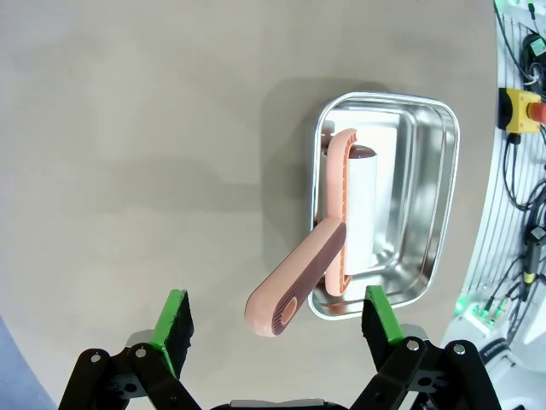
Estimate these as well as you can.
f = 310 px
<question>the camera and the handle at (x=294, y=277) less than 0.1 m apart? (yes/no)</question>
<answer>no</answer>
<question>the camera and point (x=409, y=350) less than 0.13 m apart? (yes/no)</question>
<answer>yes</answer>
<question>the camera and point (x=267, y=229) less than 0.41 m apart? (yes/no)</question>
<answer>yes</answer>
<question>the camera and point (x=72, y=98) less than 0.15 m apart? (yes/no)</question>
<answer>no</answer>
